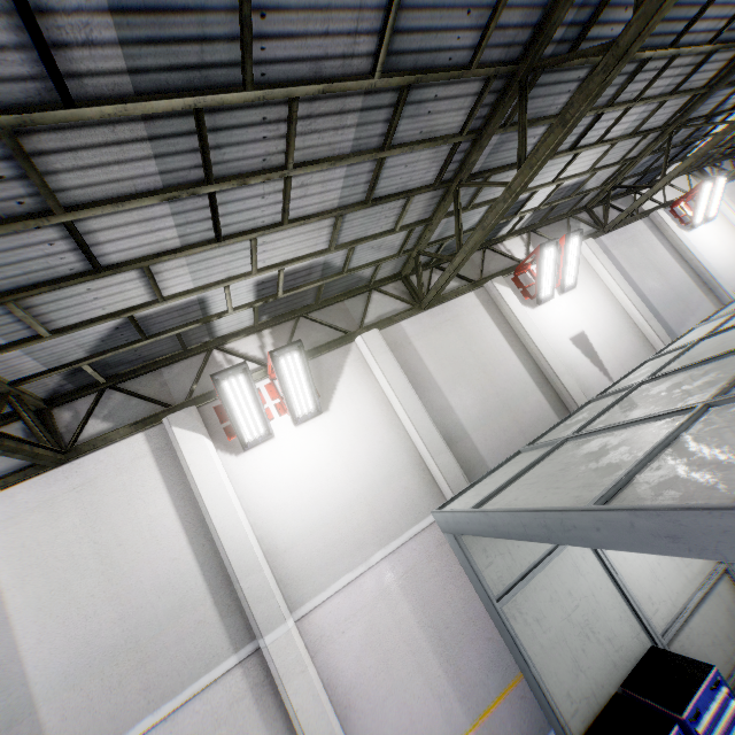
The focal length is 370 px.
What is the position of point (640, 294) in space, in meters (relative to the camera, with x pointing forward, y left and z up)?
(11.21, -8.32, 2.22)

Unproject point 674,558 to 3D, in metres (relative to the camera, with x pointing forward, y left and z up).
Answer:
(5.98, -5.00, -3.11)

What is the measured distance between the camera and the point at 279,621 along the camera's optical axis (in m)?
5.74

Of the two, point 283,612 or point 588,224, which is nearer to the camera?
point 283,612

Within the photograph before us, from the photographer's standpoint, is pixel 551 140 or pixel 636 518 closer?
pixel 636 518

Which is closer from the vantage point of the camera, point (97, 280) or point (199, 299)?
point (97, 280)

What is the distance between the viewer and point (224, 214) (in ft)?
15.1

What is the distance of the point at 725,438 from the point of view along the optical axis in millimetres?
2857

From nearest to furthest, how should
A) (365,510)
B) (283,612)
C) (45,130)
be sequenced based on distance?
(45,130)
(283,612)
(365,510)

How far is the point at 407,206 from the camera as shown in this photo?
6477 millimetres

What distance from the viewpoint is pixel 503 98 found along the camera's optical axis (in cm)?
523

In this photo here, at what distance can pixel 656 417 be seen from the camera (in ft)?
13.4

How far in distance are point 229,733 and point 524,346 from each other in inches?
364

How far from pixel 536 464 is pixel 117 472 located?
6.56 m

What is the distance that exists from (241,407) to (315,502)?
219 centimetres

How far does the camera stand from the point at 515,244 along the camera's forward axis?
35.0ft

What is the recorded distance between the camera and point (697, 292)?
1200 centimetres

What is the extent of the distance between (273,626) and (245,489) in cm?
214

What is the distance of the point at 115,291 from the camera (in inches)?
190

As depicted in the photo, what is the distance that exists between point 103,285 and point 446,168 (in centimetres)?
534

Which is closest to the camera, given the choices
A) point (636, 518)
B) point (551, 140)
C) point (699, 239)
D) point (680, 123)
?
point (636, 518)

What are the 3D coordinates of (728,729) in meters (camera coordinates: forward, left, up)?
(4.31, -4.24, -4.25)

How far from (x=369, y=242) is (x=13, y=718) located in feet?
28.6
